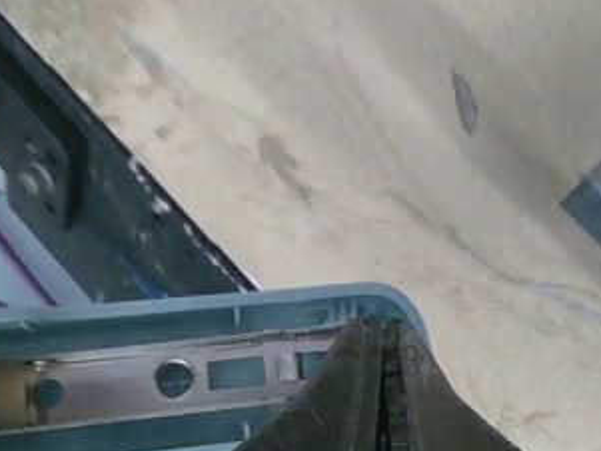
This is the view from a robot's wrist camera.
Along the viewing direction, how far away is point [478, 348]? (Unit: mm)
225 millimeters

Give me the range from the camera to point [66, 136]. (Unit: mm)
336 millimeters

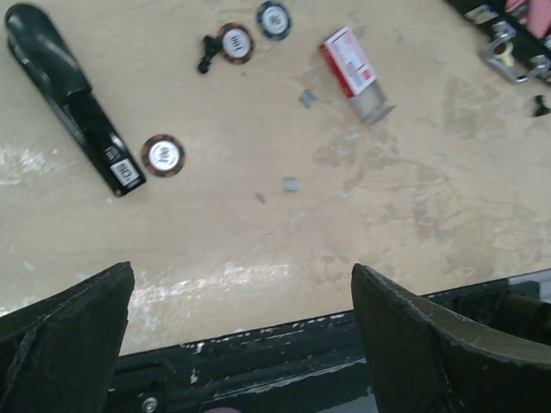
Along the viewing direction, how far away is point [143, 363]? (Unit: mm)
339 millimeters

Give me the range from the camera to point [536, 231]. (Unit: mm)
627 millimeters

